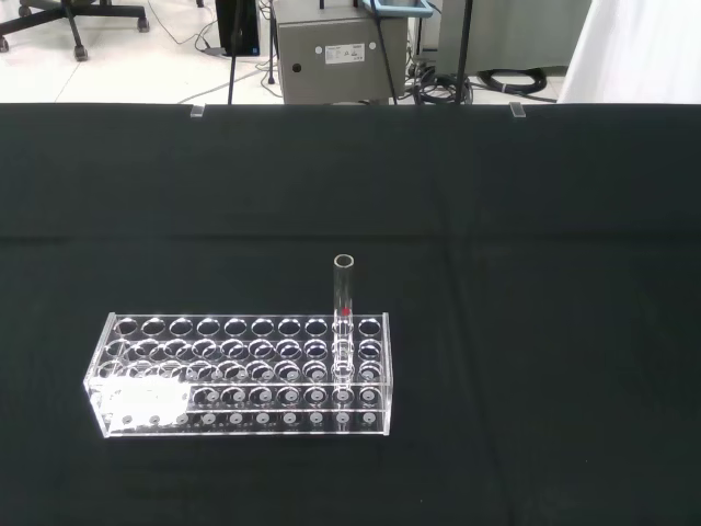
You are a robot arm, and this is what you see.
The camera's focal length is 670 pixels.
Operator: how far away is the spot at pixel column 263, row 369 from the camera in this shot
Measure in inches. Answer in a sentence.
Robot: The spot at pixel column 263, row 369 sits 23.2 inches from the camera.
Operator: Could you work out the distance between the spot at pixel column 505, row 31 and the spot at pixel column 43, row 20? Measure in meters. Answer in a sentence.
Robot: The 3D distance between the spot at pixel column 505, row 31 and the spot at pixel column 43, row 20 comes to 1.904 meters.
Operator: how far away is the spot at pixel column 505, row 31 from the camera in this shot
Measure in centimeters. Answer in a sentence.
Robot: The estimated depth of the spot at pixel column 505, row 31 from the camera is 237.9 centimeters.
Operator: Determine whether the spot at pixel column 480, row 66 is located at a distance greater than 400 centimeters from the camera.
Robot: no
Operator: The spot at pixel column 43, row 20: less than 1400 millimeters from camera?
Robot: no
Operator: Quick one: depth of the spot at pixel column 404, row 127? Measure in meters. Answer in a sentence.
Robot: Seen from the camera, the spot at pixel column 404, row 127 lies at a depth of 1.017 meters.
